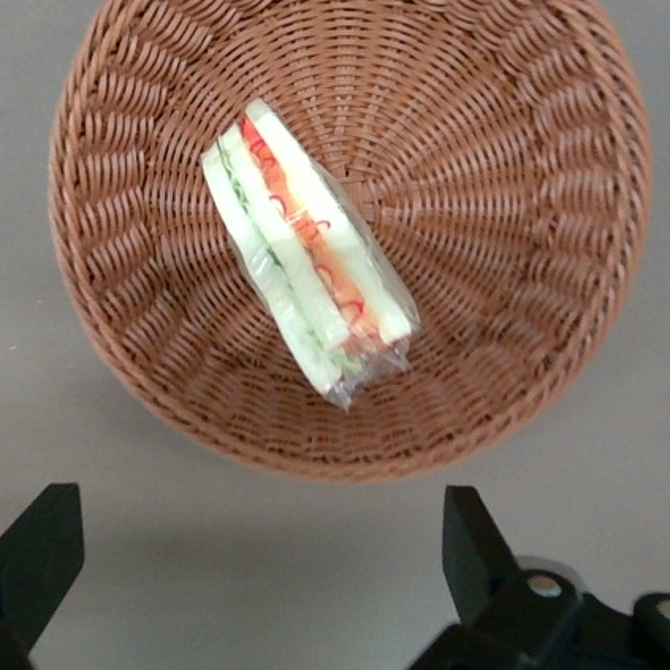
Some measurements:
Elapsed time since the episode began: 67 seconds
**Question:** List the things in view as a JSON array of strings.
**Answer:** ["sandwich", "basket", "gripper", "table"]

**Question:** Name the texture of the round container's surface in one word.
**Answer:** Woven

**Question:** Say which of the sandwich at (x=304, y=260) and the basket at (x=548, y=86) is closer to the gripper's fingertips. Format: JSON
**Answer:** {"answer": "sandwich"}

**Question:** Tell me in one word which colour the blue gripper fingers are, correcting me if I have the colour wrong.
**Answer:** Black

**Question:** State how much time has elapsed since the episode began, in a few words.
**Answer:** 67 seconds

